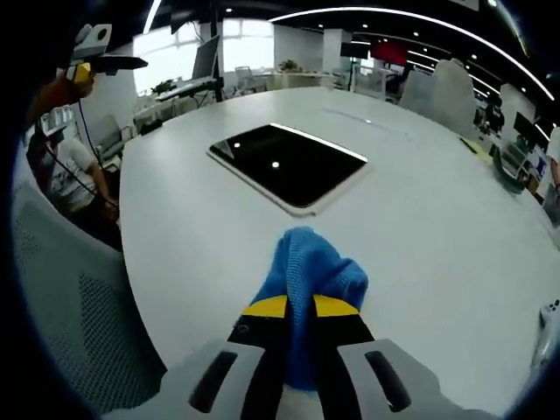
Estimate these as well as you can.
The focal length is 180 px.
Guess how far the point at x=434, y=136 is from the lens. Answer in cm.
Approximately 44.7 centimeters.
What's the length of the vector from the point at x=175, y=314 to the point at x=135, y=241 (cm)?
I'd say 11.1 centimeters.
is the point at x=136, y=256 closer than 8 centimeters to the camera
no
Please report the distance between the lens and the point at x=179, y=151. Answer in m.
Looks like 0.306 meters.
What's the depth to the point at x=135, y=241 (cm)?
It's about 15.5 centimeters away.
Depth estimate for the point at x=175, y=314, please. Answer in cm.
10.9 centimeters.
